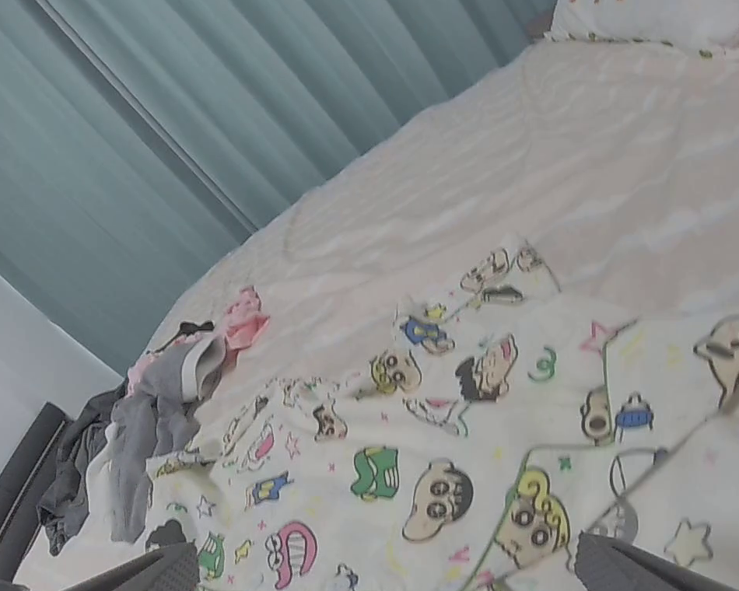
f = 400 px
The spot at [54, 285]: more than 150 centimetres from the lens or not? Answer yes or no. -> yes
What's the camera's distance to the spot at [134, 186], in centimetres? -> The depth is 165.3 centimetres.
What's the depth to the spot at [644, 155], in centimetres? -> 32.8 centimetres.
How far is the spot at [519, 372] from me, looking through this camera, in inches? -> About 9.0 inches from the camera.
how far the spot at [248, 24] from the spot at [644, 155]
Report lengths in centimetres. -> I get 141.4 centimetres.
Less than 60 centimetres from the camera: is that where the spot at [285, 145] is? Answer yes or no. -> no
